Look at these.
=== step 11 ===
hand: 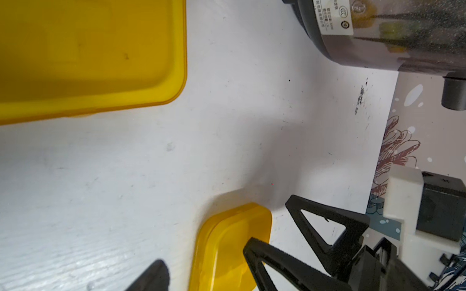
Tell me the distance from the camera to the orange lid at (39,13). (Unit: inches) about 4.1 inches
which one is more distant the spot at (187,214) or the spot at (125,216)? the spot at (187,214)
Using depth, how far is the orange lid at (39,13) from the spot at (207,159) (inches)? about 4.4 inches
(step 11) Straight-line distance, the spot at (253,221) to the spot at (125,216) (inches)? about 4.1 inches
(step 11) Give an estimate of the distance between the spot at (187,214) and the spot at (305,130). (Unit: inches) about 6.3 inches
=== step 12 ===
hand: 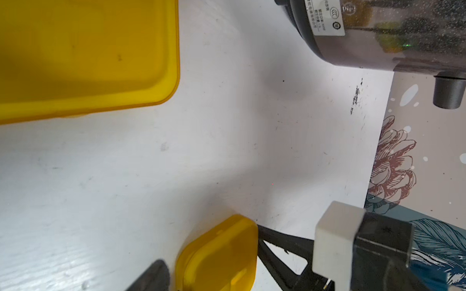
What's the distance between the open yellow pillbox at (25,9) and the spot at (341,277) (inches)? about 6.7 inches
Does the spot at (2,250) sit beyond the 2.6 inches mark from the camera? yep
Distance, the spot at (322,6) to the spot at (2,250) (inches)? about 7.9 inches
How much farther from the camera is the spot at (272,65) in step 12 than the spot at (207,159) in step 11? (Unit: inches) 1.5 inches
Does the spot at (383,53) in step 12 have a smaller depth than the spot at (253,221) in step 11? yep
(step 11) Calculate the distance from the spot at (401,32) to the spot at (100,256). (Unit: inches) about 8.2 inches
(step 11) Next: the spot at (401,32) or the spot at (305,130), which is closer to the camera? the spot at (401,32)
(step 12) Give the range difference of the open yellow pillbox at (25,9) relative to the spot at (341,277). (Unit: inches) about -1.0 inches
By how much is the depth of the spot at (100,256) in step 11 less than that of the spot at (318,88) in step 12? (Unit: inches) 5.9 inches
